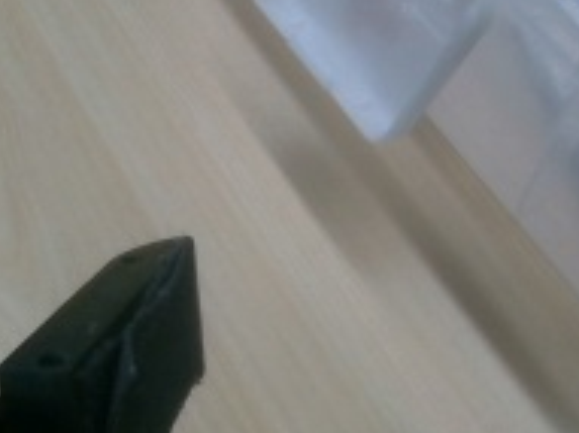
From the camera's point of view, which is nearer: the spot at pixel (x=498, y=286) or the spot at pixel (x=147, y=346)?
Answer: The spot at pixel (x=147, y=346).
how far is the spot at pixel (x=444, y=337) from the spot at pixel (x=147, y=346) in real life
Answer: Roughly 148 mm.
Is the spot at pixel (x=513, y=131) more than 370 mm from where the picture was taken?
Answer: No.
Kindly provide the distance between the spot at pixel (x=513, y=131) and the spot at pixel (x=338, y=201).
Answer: Roughly 70 mm.
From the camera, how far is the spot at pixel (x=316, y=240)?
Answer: Roughly 229 mm.
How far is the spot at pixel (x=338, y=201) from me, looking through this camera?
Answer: Roughly 234 mm.
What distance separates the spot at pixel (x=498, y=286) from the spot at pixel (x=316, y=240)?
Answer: Roughly 64 mm.
